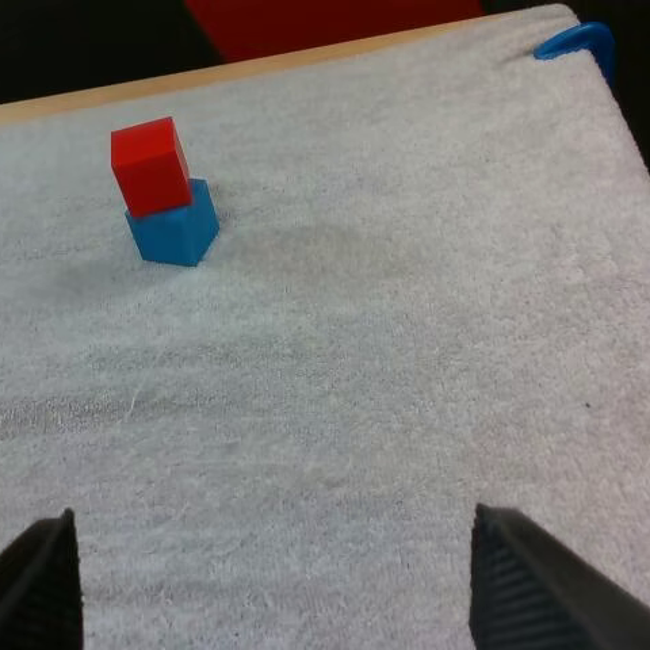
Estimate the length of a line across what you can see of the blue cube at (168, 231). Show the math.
Physical size: about 5.4 cm
Edge pixels: (136, 244), (214, 213)
Size in pixels = sqrt((214 - 136)^2 + (244 - 213)^2) = 84 px
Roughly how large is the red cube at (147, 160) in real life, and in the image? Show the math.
Physical size: about 5.4 cm
Edge pixels: (137, 124), (162, 210)
Size in pixels = sqrt((162 - 137)^2 + (210 - 124)^2) = 90 px
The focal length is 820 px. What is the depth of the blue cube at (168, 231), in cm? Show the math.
Depth = focal length * physical size / size in pixels = 820 * 5.4 / 84 = 52.7 cm
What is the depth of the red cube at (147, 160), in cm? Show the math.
Depth = focal length * physical size / size in pixels = 820 * 5.4 / 90 = 49.2 cm
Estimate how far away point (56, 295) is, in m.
0.53
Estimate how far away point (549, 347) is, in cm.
41.3
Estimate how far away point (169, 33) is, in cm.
98.7
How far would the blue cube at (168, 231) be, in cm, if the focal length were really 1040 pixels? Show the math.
Depth = focal length * physical size / size in pixels = 1040 * 5.4 / 84 = 66.9 cm
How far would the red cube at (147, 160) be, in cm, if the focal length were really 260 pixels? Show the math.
Depth = focal length * physical size / size in pixels = 260 * 5.4 / 90 = 15.6 cm
